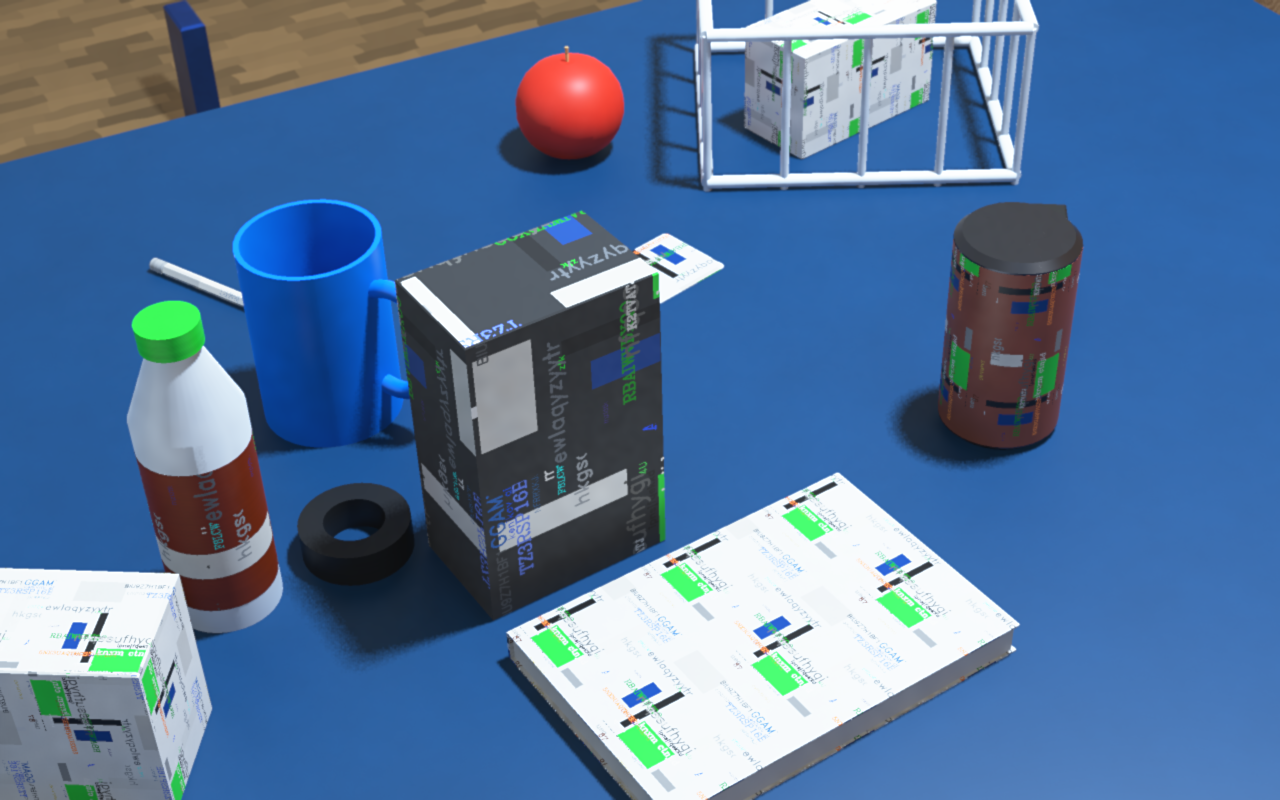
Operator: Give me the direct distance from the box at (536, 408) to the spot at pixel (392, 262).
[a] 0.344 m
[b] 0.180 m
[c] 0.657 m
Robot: a
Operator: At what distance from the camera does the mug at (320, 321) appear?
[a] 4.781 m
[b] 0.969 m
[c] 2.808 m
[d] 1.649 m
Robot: b
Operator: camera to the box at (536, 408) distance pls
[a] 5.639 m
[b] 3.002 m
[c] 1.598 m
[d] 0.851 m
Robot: d
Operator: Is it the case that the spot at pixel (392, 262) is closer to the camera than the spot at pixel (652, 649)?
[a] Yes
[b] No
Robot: b
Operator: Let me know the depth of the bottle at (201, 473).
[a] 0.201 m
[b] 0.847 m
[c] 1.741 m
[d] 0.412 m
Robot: b
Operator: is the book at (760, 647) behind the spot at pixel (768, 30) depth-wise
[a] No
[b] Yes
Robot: a
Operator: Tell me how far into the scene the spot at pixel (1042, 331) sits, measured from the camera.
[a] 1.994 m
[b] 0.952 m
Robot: b
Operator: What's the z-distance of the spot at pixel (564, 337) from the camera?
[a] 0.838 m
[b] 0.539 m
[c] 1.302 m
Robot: a
